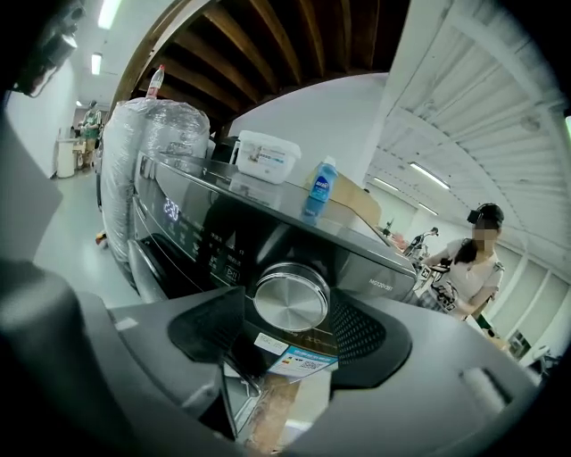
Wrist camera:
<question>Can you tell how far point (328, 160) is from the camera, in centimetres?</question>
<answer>Close to 30.9 cm.</answer>
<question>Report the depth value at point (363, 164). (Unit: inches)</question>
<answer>Somewhere near 56.3 in.</answer>
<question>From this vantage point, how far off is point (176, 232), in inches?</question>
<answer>5.6 in from the camera.</answer>
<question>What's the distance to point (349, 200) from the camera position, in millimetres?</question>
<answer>Looks like 818 mm.</answer>
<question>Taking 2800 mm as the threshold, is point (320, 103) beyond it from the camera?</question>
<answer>No.</answer>
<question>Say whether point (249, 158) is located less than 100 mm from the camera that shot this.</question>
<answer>No.</answer>
